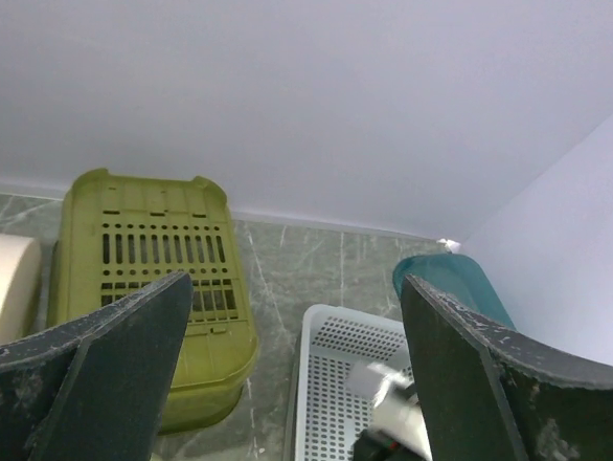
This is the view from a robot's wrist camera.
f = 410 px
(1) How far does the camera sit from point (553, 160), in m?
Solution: 0.924 m
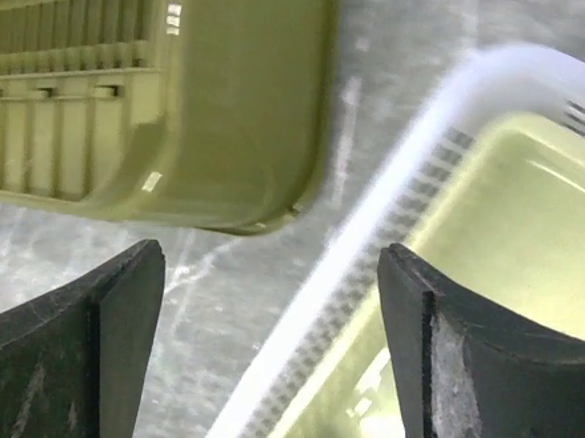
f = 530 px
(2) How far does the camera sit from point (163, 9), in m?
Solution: 0.280 m
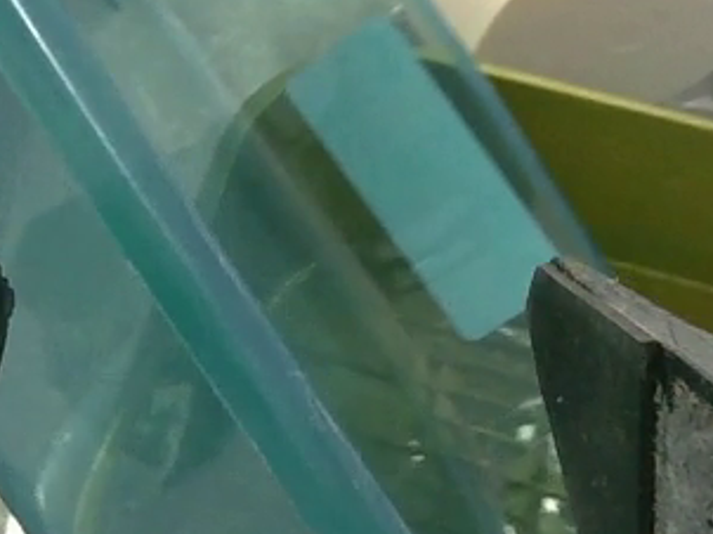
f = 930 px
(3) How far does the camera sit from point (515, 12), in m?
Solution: 0.489 m
